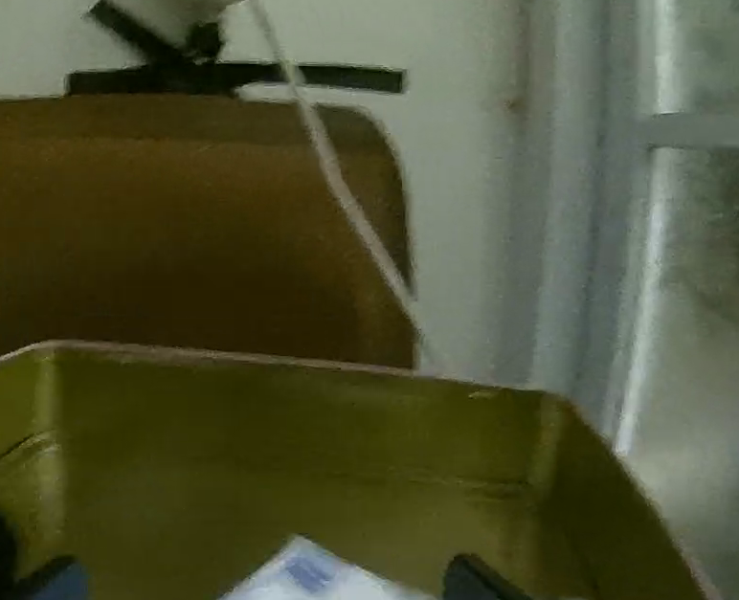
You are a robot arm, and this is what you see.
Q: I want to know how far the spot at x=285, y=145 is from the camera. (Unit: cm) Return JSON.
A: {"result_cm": 42.3}
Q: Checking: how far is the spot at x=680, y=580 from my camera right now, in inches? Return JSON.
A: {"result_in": 7.0}
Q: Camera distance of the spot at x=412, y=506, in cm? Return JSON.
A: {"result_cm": 35.1}
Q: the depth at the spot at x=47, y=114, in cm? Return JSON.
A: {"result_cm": 38.5}
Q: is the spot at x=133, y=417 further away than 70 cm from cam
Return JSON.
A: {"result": false}
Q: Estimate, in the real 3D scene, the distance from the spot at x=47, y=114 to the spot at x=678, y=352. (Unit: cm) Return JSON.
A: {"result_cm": 42.3}
